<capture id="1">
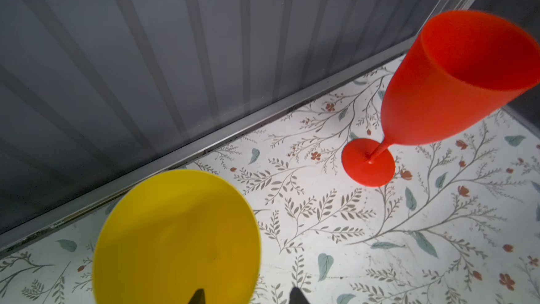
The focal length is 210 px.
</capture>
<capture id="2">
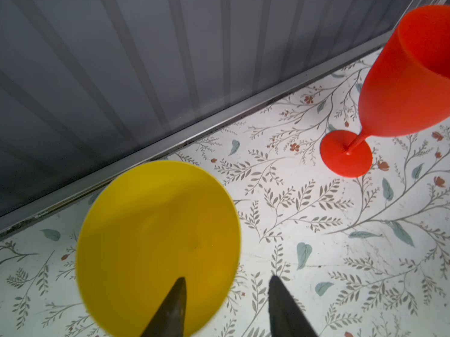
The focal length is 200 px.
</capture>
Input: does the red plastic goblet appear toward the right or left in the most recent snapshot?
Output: right
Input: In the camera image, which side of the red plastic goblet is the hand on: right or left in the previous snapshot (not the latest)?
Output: left
